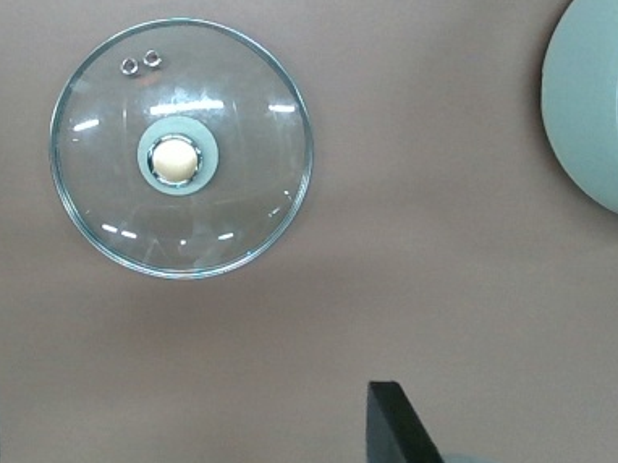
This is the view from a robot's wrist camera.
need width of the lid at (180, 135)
Somewhere near 237 mm.
